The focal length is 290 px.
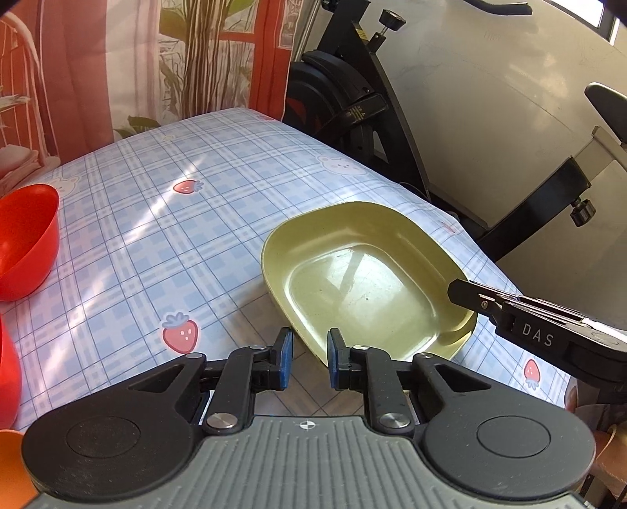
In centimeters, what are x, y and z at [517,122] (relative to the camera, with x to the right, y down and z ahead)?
(54.9, -37.4, 55.5)

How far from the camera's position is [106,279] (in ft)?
0.617

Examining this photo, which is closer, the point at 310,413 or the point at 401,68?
the point at 310,413

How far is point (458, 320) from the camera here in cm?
20.3

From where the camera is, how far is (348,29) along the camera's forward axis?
503 mm

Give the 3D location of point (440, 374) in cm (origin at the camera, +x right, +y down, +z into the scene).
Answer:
(4.2, 3.5, 8.2)

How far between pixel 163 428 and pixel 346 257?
19.5 centimetres

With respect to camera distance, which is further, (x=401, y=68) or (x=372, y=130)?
(x=401, y=68)

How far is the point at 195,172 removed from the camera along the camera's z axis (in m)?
0.290

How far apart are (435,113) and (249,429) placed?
902mm

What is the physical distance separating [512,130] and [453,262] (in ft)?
2.196

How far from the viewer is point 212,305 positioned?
0.639 ft

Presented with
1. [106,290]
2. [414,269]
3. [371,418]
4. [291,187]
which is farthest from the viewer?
[291,187]

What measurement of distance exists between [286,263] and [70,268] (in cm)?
18.4

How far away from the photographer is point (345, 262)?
229 mm

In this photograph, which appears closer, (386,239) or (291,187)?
(386,239)

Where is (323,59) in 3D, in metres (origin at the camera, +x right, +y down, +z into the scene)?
(0.038, -0.492, 0.578)

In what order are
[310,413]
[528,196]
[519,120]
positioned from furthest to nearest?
[519,120]
[528,196]
[310,413]

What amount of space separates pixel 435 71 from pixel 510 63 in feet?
0.761

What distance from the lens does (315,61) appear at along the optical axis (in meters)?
0.597

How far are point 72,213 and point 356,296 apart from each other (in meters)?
0.283

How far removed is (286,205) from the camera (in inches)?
10.91

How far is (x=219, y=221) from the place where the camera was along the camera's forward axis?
24.7 centimetres
